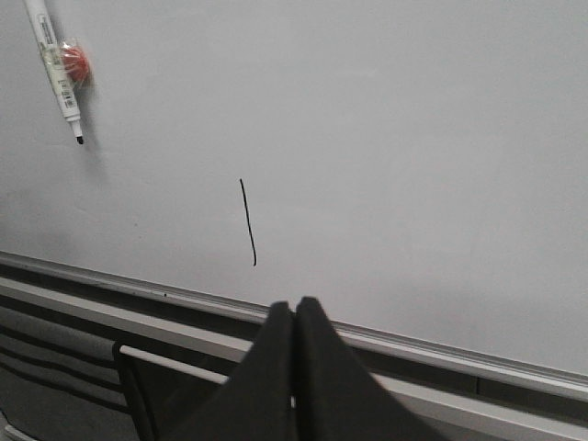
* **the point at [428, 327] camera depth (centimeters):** 35
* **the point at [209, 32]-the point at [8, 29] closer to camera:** point at [209, 32]
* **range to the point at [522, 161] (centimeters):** 27
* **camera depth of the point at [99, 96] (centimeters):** 41
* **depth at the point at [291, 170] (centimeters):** 35
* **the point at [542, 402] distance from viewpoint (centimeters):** 33
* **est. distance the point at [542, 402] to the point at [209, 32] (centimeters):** 37
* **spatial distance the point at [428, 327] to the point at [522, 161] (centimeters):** 14
